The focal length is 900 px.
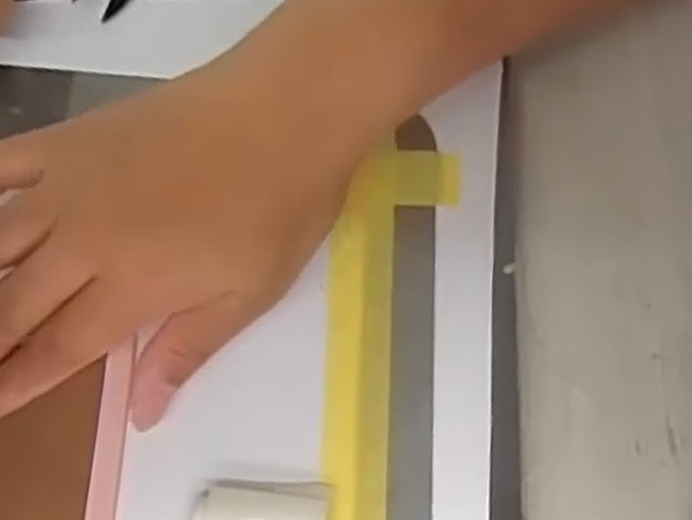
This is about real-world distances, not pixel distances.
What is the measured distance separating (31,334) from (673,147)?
262 mm

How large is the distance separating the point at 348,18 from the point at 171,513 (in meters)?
0.18

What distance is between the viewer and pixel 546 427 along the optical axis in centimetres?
32.8

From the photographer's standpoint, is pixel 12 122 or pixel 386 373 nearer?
pixel 386 373

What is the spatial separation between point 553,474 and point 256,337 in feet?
0.39

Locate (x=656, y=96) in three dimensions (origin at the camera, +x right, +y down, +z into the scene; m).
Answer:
(0.131, -0.068, 0.385)

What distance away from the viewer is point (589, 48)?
38.8cm

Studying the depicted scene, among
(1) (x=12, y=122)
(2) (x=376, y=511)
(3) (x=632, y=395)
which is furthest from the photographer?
(1) (x=12, y=122)

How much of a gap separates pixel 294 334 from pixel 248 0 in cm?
15.5

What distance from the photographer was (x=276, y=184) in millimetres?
302

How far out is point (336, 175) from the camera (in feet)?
1.02

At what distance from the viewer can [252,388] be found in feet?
1.06

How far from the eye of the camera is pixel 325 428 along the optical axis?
0.32 meters

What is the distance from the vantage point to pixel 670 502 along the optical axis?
312mm

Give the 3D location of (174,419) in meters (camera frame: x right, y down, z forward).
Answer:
(-0.061, 0.057, 0.315)

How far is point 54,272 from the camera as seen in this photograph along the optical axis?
303mm

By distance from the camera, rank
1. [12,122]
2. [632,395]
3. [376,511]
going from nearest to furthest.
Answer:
[376,511] → [632,395] → [12,122]

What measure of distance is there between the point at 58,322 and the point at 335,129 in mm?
113

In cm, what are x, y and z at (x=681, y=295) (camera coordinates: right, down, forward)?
(13.1, 1.4, 34.8)

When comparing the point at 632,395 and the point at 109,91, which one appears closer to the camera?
the point at 632,395

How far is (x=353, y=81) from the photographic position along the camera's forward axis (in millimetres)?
301

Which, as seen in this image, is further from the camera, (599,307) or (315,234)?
(599,307)

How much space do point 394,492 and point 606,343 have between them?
10.5 cm
